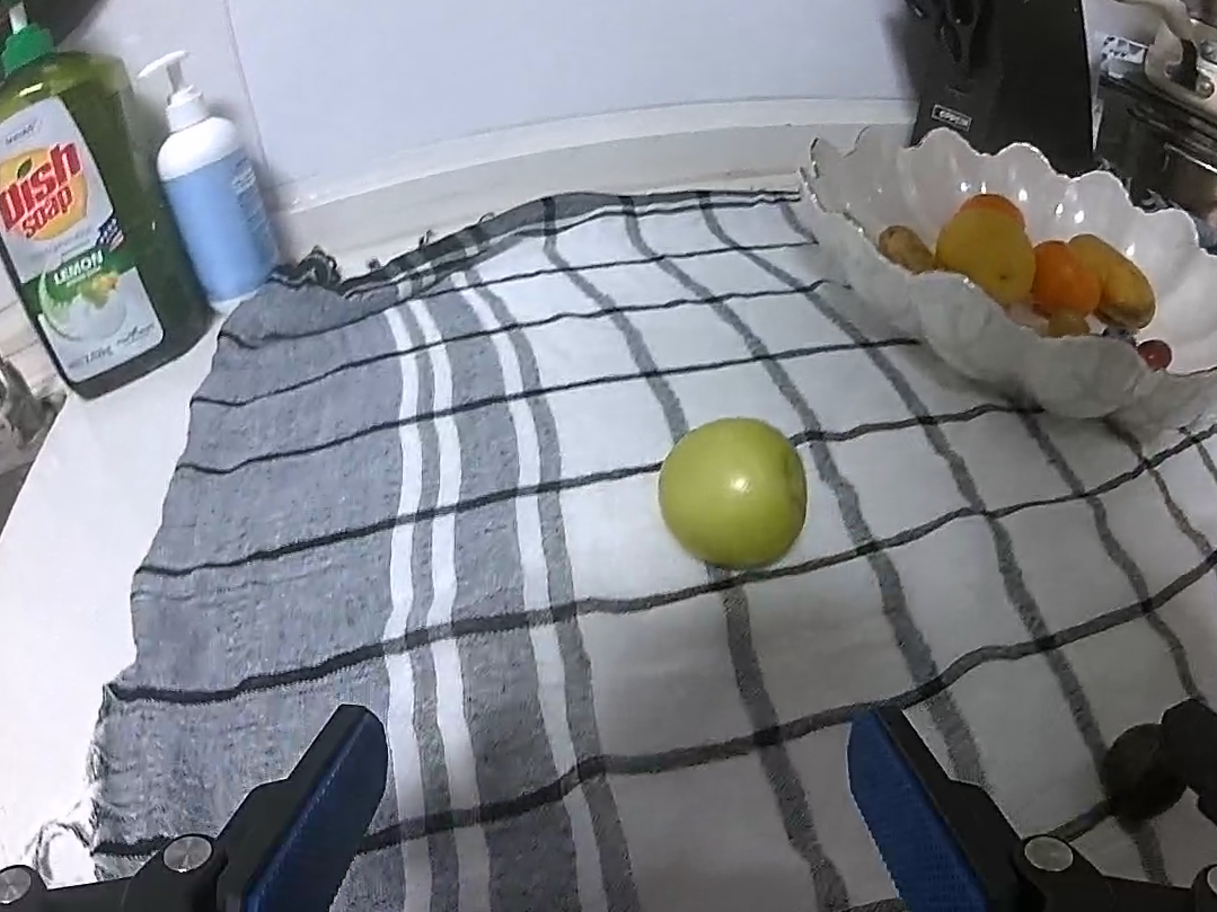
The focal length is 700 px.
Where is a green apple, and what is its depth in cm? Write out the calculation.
Position in the image: (734, 478)
Endpoints: (733, 418), (733, 567)
Size in pixels = 567 − 418 = 149 px
Actual size ≈ 4.6 cm
Depth = focal length × actual size ÷ size in pixels = 700 × 4.6 ÷ 149 = 21.6 cm
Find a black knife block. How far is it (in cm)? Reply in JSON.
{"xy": [1022, 86], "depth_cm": 37.1}
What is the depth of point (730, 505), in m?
0.205
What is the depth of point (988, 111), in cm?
38.8
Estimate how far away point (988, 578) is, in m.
0.218
